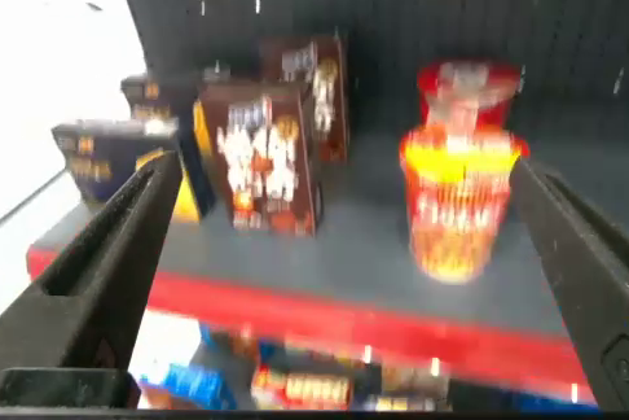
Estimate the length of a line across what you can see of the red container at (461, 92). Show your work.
Physical size ≈ 8.7 cm
Endpoints: (420, 89), (512, 96)
Apparent size = √((512 − 420)² + (96 − 89)²) = 92 px
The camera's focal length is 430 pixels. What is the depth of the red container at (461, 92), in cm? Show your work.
Depth = focal length × physical size / apparent size = 430 × 8.7 / 92 = 40.7 cm
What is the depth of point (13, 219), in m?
1.662
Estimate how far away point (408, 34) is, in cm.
50.8
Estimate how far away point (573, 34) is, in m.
0.466
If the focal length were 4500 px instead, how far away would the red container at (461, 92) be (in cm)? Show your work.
Depth = focal length × physical size / apparent size = 4500 × 8.7 / 92 = 425.5 cm
